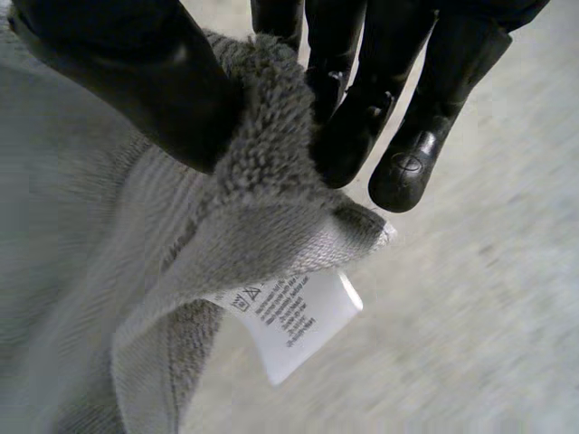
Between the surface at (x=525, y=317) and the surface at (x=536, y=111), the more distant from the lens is the surface at (x=536, y=111).
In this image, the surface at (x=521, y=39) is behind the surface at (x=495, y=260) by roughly 18 centimeters.
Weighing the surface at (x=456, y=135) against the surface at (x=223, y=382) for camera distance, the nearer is the surface at (x=223, y=382).
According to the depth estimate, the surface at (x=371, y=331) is 51 centimeters from the camera.
